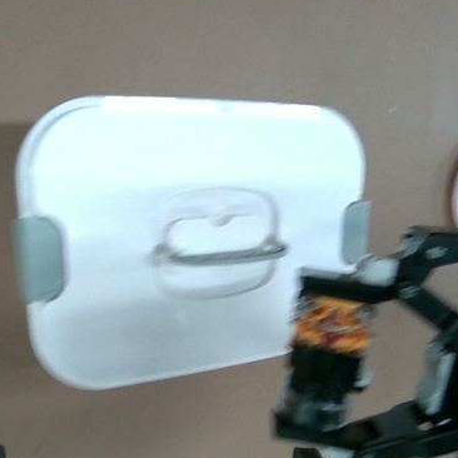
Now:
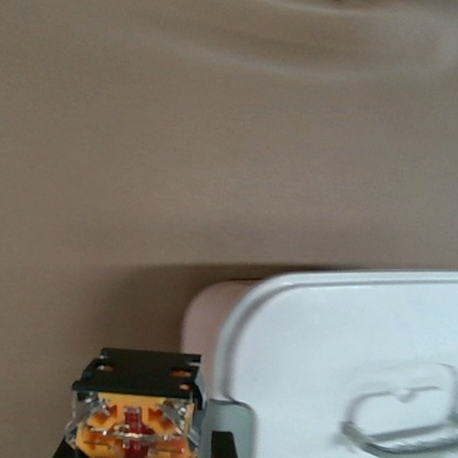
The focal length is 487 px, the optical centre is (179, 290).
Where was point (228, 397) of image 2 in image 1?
[34, 214]
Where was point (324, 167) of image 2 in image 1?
[167, 22]
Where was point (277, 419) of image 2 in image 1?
[88, 235]
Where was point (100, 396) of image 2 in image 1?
moved
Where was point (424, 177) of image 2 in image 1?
[274, 37]
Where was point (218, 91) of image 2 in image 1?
out of view
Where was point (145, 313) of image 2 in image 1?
out of view
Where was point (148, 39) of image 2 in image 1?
out of view
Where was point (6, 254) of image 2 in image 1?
out of view
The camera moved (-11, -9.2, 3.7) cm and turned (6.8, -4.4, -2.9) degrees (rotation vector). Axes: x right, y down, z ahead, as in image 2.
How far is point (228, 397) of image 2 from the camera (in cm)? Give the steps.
Match in image 1: (34, 214)
Lens distortion: small
Corrected for the turn = (34, 214) rotated by (-6.8, 4.4, 2.9) degrees = (78, 267)
Disparity in x = 78 - 228 = -150 px
Pixels from centre = 78 - 179 = -101 px
Depth = (focal length · move right - pixels from centre · move ahead) / disparity = (487 · (-11) - (-101) · 3.7) / (-150) = (-5357 - (-373.7)) / (-150) = -4983.3 / (-150) = 33.2 cm
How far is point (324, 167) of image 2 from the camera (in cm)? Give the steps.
Match in image 1: (167, 22)
Lens distortion: small
Corrected for the turn = (167, 22) rotated by (-6.8, 4.4, 2.9) degrees = (216, 93)
Disparity in x = 216 - 324 = -108 px
Pixels from centre = 216 - 179 = 37 px
Depth = (focal length · move right - pixels from centre · move ahead) / disparity = (487 · (-11) - 37 · 3.7) / (-108) = (-5357 - 136.9) / (-108) = -5493.9 / (-108) = 50.9 cm
